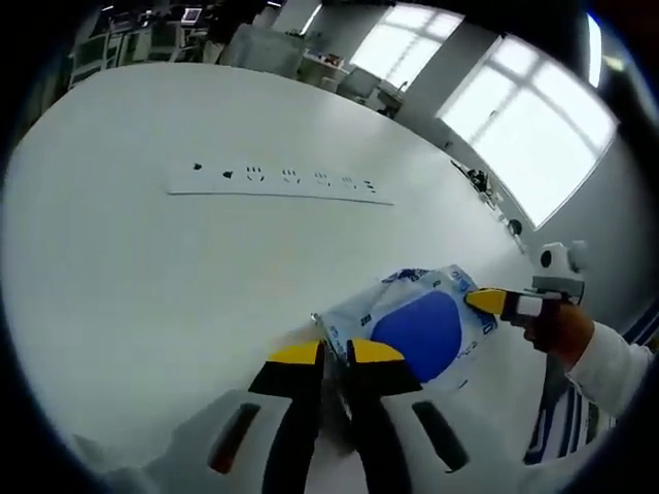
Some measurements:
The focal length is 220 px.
Please report the distance between the lens and the spot at column 159, row 176. [metres] Roughly is fine.
0.14

Camera-to-spot at column 327, row 75 range (metres)? Roughly is fine.
2.37

Report the point-to-point distance between the spot at column 508, row 306 and the spot at column 159, row 176. [metres] Roughly is fine.
0.39

